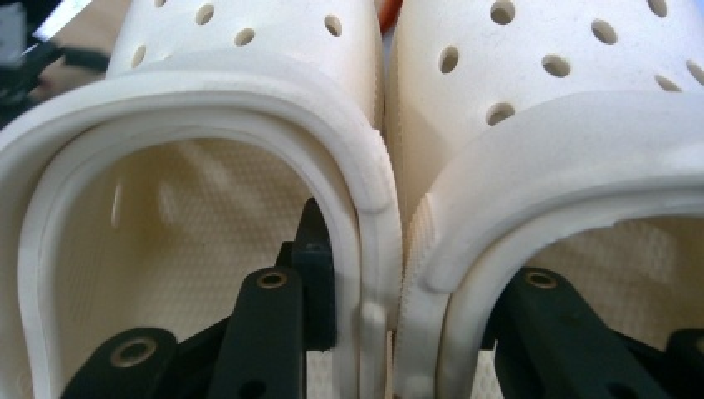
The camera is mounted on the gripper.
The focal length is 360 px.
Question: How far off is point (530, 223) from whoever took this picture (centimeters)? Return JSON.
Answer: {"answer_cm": 5.9}

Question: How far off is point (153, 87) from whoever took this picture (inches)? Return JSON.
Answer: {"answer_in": 2.4}

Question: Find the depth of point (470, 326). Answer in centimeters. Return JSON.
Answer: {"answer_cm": 6.9}

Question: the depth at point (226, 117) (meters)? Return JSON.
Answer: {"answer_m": 0.067}

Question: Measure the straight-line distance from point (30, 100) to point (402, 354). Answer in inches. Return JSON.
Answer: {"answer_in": 16.7}

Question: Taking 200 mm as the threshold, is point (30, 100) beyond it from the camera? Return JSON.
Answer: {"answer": true}

